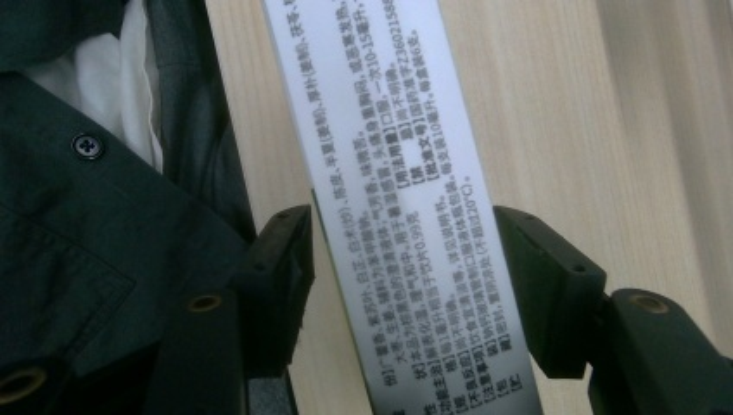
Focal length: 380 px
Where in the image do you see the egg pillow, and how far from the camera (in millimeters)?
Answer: egg pillow not found
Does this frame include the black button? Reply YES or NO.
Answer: YES
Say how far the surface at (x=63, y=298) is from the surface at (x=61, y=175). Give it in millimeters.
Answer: 70 mm
